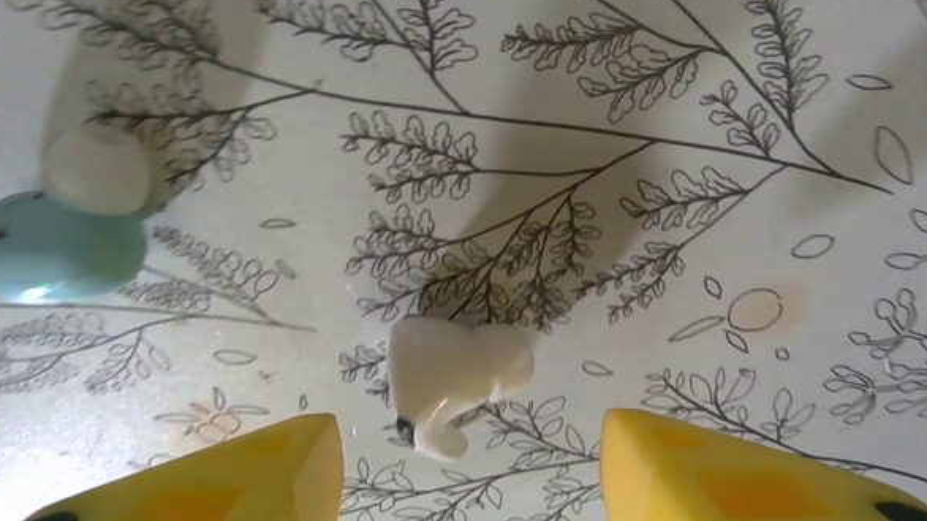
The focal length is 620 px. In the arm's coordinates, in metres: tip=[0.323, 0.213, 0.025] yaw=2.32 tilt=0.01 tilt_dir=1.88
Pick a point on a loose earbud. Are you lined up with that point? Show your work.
Loose earbud: pixel (453, 380)
Where the gripper would land: (472, 433)
Offset right in the image ~ -0.002 m
Offset up in the image ~ 0.009 m
Image right, in the arm's axes = (cos(yaw), sin(yaw)) = (cos(2.32), sin(2.32)) = (-0.681, 0.732)
Image up, in the arm's axes = (-sin(yaw), cos(yaw)) = (-0.732, -0.681)
Move = offset right * image right + offset up * image up = -0.002 * (-0.681, 0.732) + 0.009 * (-0.732, -0.681) = (-0.005, -0.008) m
Target = tip + move = (0.323, 0.213) + (-0.005, -0.008) = (0.318, 0.205) m
Length of the move = sqrt((-0.005)**2 + (-0.008)**2) = 0.009 m
Lined up (within 0.02 m)? 0.009 < 0.02, so yes
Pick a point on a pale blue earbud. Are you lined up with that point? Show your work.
Pale blue earbud: pixel (52, 243)
Where the gripper would land: (472, 433)
Offset right in the image ~ -0.052 m
Offset up in the image ~ 0.035 m
Image right, in the arm's axes = (cos(yaw), sin(yaw)) = (cos(2.32), sin(2.32)) = (-0.681, 0.732)
Image up, in the arm's axes = (-sin(yaw), cos(yaw)) = (-0.732, -0.681)
Move = offset right * image right + offset up * image up = -0.052 * (-0.681, 0.732) + 0.035 * (-0.732, -0.681) = (0.010, -0.062) m
Target = tip + move = (0.323, 0.213) + (0.010, -0.062) = (0.333, 0.151) m
Length of the move = sqrt(0.010**2 + (-0.062)**2) = 0.063 m
Lined up (within 0.02 m)? 0.063 >= 0.02, so no
